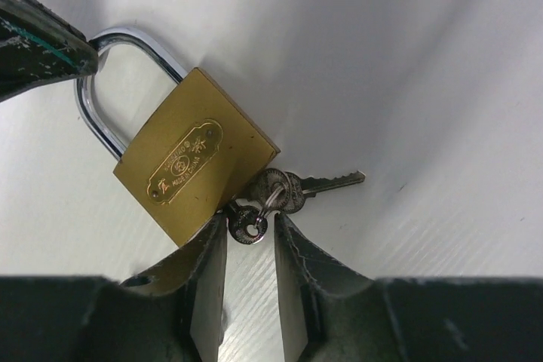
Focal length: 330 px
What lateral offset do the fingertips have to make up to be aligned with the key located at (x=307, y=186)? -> right: 2.6 centimetres
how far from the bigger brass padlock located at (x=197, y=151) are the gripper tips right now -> 3.9 centimetres
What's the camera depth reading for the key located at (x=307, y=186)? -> 14.9 centimetres
